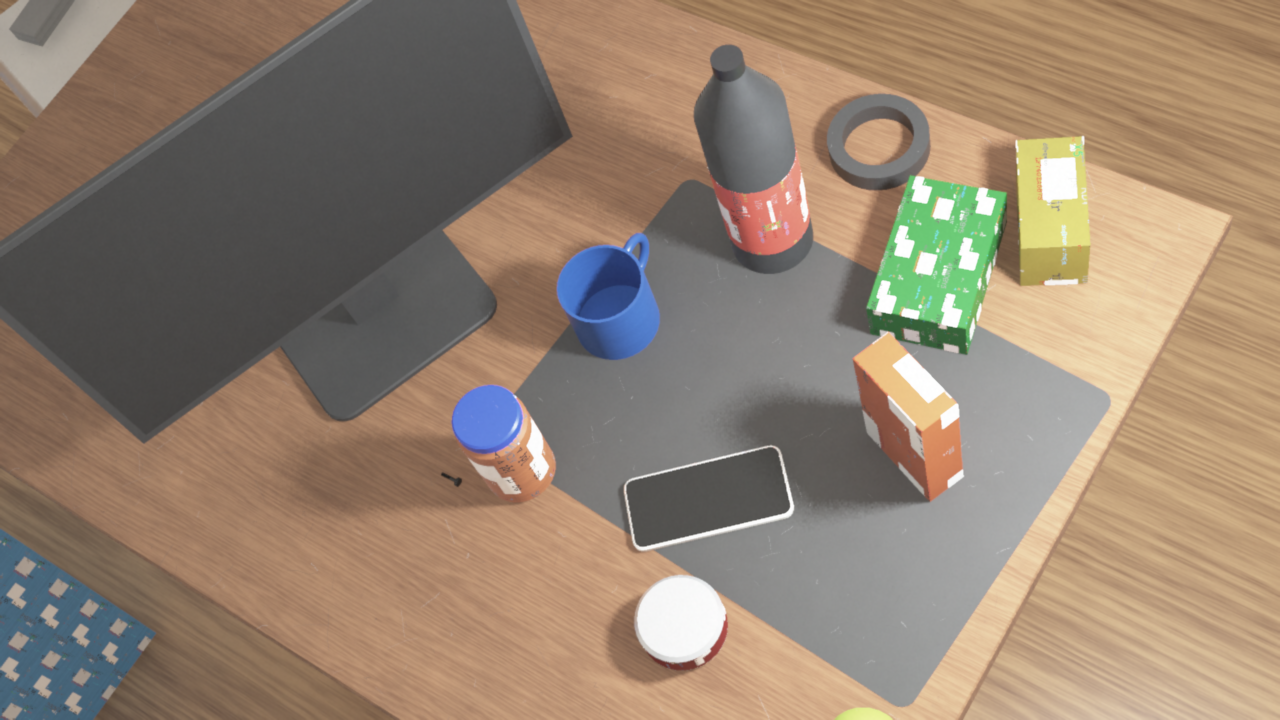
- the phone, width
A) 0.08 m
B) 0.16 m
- A
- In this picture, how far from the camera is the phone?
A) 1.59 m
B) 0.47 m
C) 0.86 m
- A
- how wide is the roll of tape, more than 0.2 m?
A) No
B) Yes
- A
